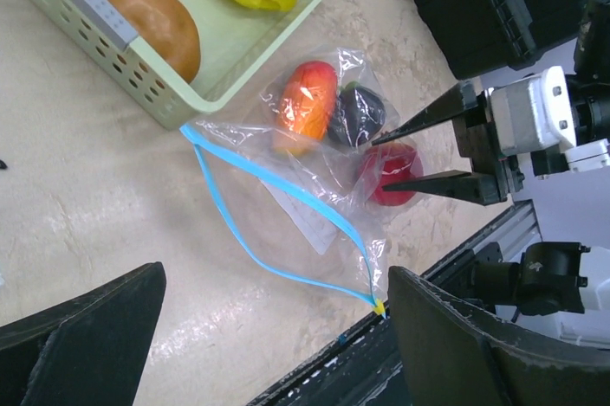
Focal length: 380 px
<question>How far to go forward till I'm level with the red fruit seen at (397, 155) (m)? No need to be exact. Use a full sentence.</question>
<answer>For the fingertips to be even with the red fruit seen at (397, 155), the arm must advance 0.23 meters.</answer>
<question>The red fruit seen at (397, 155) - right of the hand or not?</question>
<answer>yep</answer>
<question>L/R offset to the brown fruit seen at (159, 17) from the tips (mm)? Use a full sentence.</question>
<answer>The sideways correction needed to align the end effector with the brown fruit seen at (159, 17) is 88 millimeters left.</answer>
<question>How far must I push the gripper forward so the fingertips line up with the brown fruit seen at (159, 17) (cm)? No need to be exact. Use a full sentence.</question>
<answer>In the pointing direction, the distance still to close between the jaws and the brown fruit seen at (159, 17) is 20 centimeters.</answer>
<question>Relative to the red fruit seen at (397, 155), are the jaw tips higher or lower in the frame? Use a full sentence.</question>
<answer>The jaw tips are lower in the frame.</answer>
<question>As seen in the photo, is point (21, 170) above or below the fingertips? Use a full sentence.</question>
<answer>Point (21, 170) appears above the fingertips in the photo.</answer>
